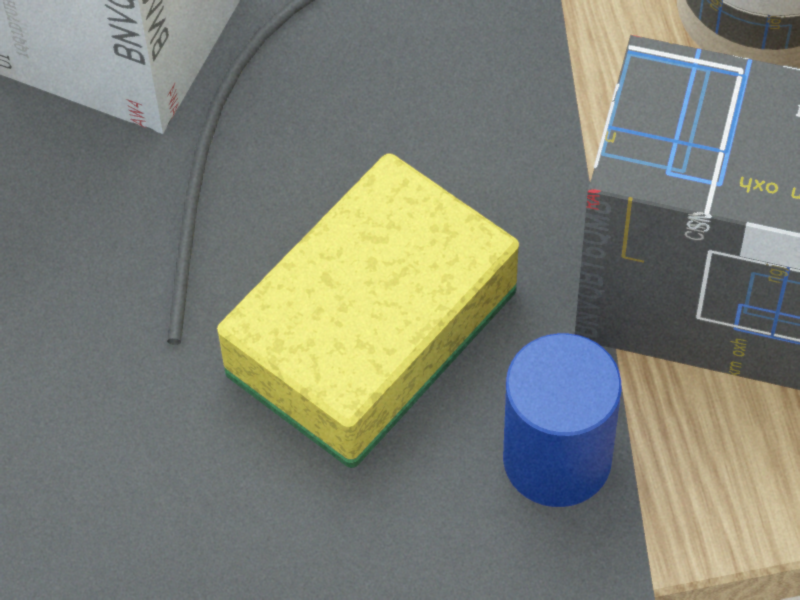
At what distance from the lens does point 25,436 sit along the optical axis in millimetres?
856

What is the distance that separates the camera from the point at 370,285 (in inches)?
33.19

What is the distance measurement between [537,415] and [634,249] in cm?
6.4

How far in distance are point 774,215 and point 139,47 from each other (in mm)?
237

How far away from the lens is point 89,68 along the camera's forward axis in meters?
0.90

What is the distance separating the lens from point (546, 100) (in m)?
0.92

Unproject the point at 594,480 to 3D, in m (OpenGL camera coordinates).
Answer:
(0.065, -0.061, -0.829)

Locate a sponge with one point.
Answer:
[369, 309]

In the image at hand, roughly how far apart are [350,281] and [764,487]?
15.8cm

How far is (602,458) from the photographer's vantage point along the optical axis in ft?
2.69

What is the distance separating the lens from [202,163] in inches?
35.61

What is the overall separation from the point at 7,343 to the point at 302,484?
12.0 centimetres

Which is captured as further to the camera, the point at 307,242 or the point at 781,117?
the point at 307,242

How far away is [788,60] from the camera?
920 millimetres

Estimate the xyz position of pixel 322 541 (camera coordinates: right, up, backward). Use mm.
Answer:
(-26, -82, -835)

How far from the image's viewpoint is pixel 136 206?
901 mm

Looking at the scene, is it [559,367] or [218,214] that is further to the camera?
[218,214]

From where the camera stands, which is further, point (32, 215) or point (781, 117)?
point (32, 215)
